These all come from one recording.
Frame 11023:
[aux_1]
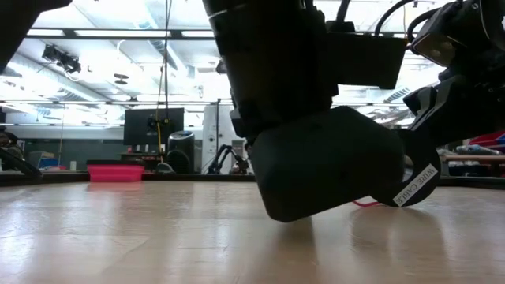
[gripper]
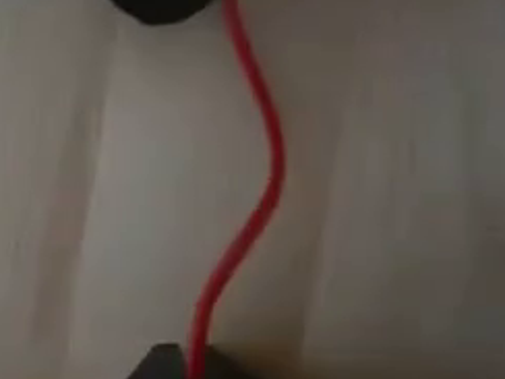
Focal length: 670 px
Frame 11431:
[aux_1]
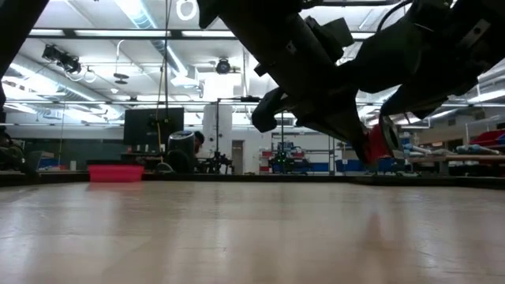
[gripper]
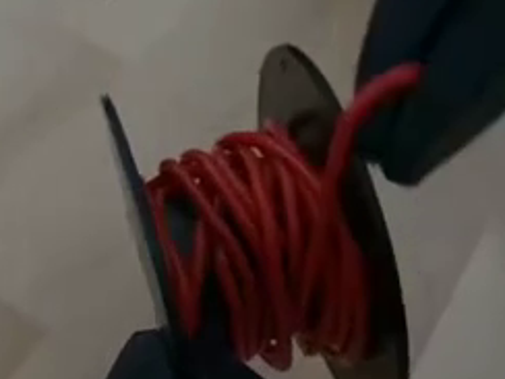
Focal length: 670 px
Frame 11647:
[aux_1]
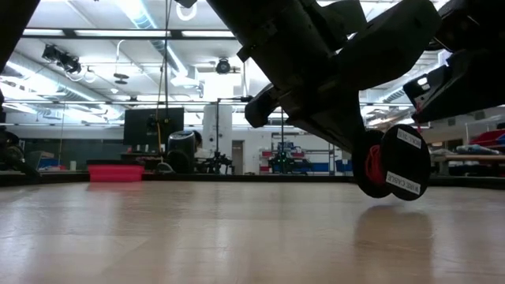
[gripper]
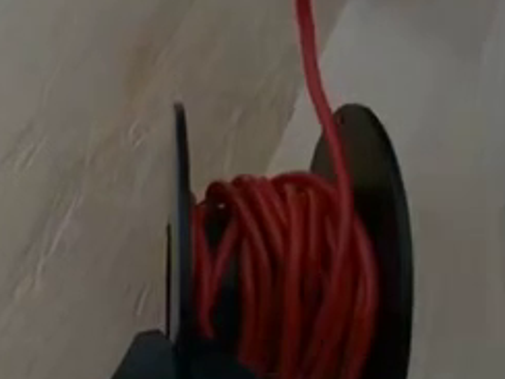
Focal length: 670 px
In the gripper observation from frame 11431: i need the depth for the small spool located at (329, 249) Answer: about 10.7 cm
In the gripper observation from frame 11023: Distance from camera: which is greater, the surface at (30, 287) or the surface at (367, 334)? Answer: the surface at (30, 287)
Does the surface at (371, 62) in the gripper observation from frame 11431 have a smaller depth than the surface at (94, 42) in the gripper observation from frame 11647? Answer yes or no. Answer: yes
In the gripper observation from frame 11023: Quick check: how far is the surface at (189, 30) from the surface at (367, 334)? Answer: about 5.8 cm
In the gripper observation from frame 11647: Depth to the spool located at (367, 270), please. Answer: about 11.8 cm
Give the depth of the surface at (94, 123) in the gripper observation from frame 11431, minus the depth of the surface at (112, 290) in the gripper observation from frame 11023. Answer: 9.0 cm
